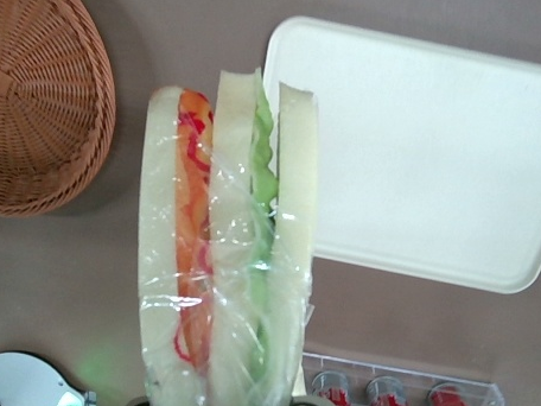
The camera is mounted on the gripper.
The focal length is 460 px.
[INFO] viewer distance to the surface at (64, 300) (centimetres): 64
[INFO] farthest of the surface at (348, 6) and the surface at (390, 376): surface at (390, 376)
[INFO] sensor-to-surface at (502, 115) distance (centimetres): 51
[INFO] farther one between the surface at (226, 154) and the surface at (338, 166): surface at (338, 166)
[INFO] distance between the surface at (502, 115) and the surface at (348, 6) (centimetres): 21
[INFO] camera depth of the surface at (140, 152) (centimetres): 56
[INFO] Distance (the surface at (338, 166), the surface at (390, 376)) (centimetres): 32
